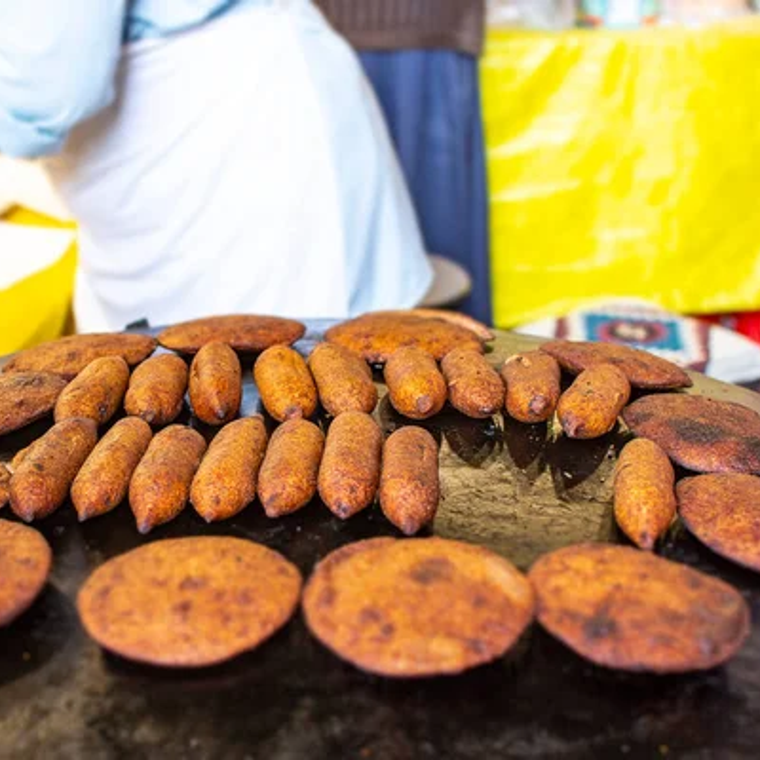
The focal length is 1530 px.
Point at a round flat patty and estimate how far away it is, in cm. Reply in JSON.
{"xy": [417, 605], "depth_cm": 73.3}
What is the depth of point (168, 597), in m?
0.74
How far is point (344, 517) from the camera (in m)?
0.80
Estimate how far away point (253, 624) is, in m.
0.73
